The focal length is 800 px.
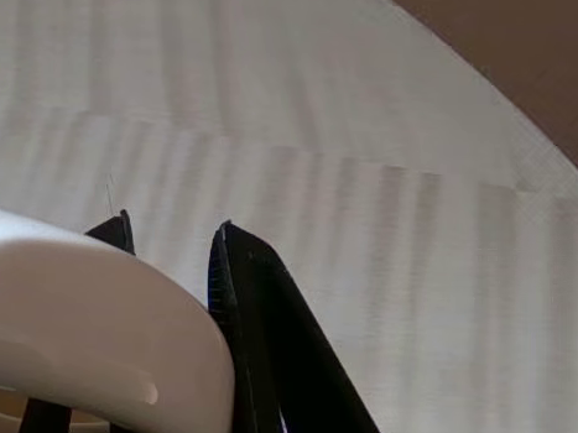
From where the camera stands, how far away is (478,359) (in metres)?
0.183

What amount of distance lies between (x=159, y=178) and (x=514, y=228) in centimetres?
8.8

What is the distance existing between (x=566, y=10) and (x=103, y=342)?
32.6 centimetres

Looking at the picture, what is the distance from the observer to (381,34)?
238 millimetres

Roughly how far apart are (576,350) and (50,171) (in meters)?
0.125

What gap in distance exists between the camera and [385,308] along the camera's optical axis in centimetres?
18.5

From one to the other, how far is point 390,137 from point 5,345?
159 millimetres

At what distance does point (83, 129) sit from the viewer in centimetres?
18.8

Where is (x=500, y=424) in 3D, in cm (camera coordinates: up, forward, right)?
(-4.4, 17.5, 4.3)

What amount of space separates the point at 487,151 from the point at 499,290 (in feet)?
0.142

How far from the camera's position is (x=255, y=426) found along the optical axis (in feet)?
0.277

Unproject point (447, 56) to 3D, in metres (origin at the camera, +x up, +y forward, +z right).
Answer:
(0.044, 0.242, 0.042)

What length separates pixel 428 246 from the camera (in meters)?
0.199

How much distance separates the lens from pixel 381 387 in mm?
173

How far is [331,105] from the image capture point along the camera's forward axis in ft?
0.708

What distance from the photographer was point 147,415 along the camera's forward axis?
78 mm

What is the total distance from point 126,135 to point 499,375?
0.100 m

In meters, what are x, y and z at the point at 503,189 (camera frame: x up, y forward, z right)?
(0.006, 0.217, 0.052)
